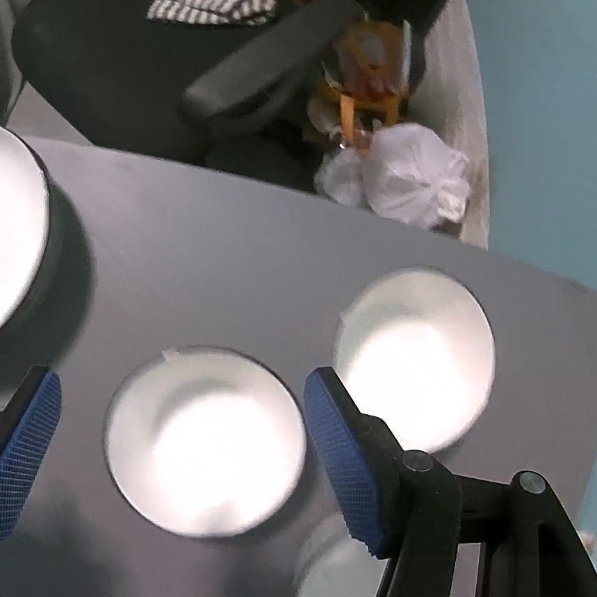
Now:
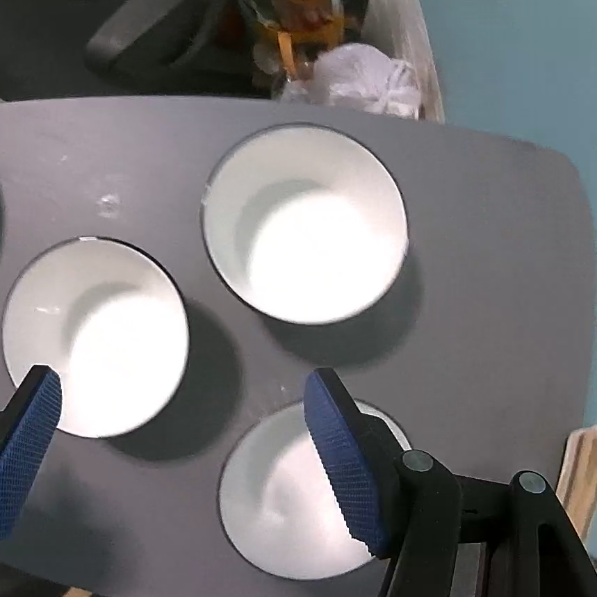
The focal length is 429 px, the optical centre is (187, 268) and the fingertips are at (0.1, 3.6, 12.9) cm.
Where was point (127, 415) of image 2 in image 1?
[220, 520]
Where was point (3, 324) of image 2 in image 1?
[109, 426]
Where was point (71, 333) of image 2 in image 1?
[160, 426]
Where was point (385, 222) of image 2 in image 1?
[470, 369]
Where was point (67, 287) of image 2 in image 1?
[169, 382]
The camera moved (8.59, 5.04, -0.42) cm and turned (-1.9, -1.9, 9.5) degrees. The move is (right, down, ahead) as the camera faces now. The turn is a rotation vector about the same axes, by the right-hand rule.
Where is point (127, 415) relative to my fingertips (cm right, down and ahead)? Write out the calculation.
Match in image 1: (220, 520)
Lens distortion: too large to triangulate
Estimated depth: about 23.2 cm
Right of the camera: about -3.4 cm
Down from the camera: about 8.4 cm
From the fingertips = (right, down, depth) - fingertips = (-3.4, 8.4, 23.2) - (0.1, 3.6, 12.9) = (-3.5, 4.8, 10.3) cm
Between the fingers? no
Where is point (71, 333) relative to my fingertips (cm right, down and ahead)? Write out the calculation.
Match in image 1: (160, 426)
Lens distortion: small
With the camera's turn undone = (160, 426) rotated by (1.9, 1.9, -9.5) degrees = (199, 411)
Disparity in x = 199 - 71 = 128 px
Pixels from centre = 199 - 187 = 12 px
Depth = (focal length * move right - pixels from centre * move ahead) / disparity = (429 * 8.59 - 12 * (-0.42)) / 128 = (3685.11 - (-5.04)) / 128 = 3690.15 / 128 = 28.8 cm
Right of the camera: about -8.0 cm
Down from the camera: about 4.6 cm
From the fingertips = (right, down, depth) - fingertips = (-8.0, 4.6, 28.8) - (0.1, 3.6, 12.9) = (-8.1, 1.0, 15.9) cm
Between the fingers? no
